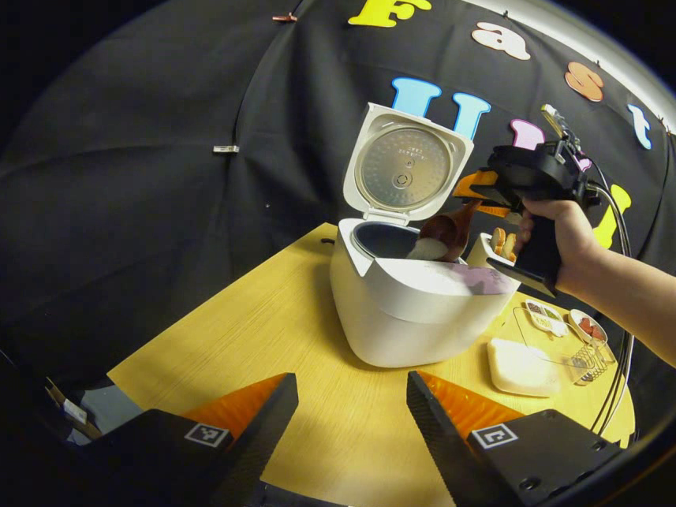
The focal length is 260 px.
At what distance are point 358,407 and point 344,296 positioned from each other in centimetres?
19.4

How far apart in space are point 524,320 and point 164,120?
3.912 feet

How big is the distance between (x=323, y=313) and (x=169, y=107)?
0.739 m

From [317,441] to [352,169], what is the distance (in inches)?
19.46

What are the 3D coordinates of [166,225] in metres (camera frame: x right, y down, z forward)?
(-0.536, -0.103, 0.650)

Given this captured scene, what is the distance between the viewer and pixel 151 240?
0.614 meters

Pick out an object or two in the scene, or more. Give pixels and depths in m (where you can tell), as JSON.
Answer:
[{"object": "white rice cooker", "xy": [411, 305], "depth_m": 0.261}, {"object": "yellow worktop", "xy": [222, 329], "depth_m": 0.367}, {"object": "white rectangular container", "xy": [521, 366], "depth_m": 0.341}, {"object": "wooden spoon", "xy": [444, 234]}]

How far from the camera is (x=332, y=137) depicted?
2.449ft

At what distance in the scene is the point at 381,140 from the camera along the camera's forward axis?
417mm

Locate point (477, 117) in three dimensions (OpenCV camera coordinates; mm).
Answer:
(444, -514, 614)

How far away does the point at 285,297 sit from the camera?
0.482m

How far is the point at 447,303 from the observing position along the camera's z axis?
0.261m

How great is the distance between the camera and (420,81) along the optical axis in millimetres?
613

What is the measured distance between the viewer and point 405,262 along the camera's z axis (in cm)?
28.7

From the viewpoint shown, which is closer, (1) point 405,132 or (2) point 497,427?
(2) point 497,427

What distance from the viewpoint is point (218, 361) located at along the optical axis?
30.7cm

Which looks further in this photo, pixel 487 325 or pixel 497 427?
pixel 487 325

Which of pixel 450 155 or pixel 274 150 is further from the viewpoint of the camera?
pixel 274 150
